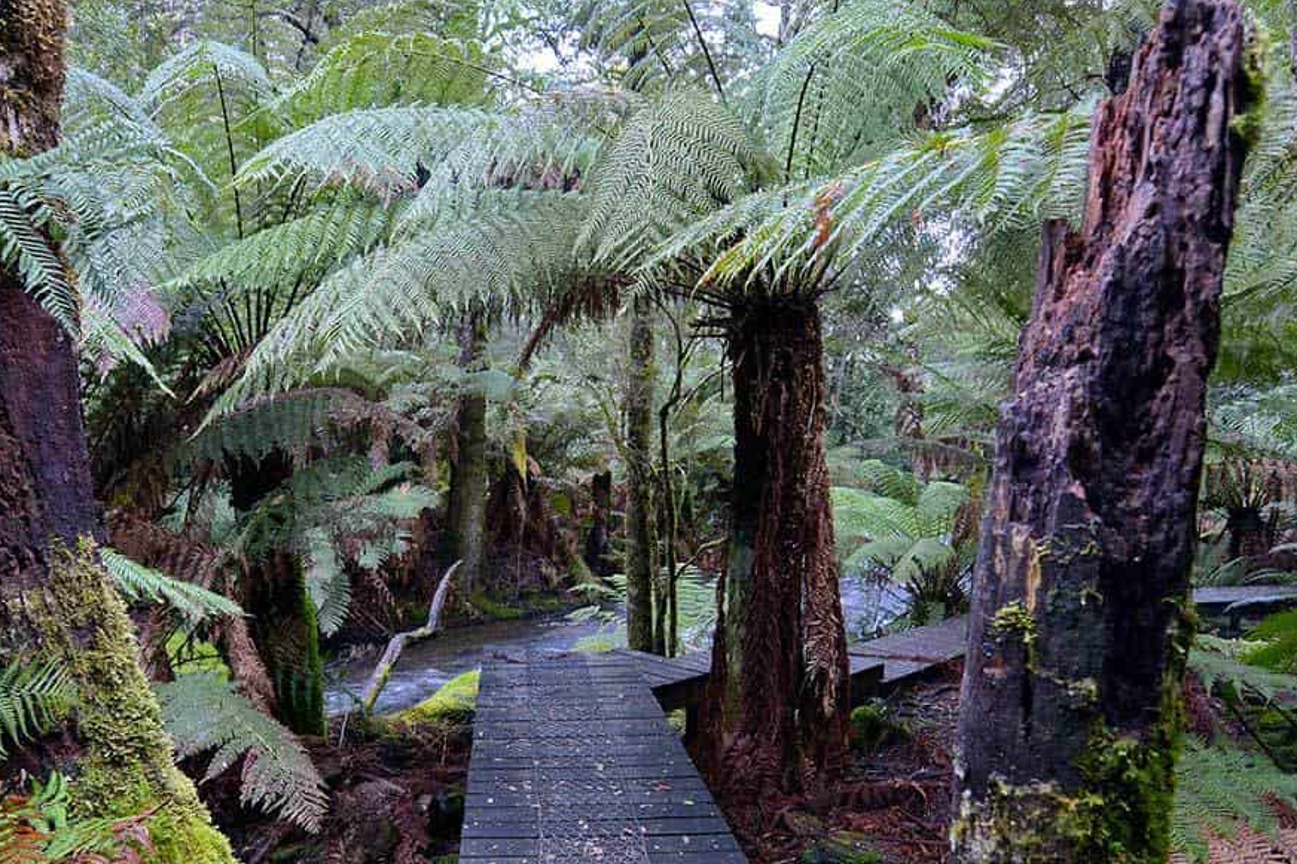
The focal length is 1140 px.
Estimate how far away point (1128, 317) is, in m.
1.704
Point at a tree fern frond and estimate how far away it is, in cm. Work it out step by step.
Location: (243, 745)
Endpoints: (171, 683), (323, 817)
Size in the image = √((323 − 171)² + (817 − 683)²) = 203 px
True size ≈ 65.2 cm
Depth = focal length × true size / size in the image = 1140 × 65.2 / 203 = 366.1 cm
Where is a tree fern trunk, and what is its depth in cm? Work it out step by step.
Location: (774, 567)
Endpoints: (769, 794), (783, 299)
Size in the image = √((783 − 769)² + (794 − 299)²) = 495 px
True size ≈ 179.3 cm
Depth = focal length × true size / size in the image = 1140 × 179.3 / 495 = 412.9 cm
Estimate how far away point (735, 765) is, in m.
4.279
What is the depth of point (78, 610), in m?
2.307
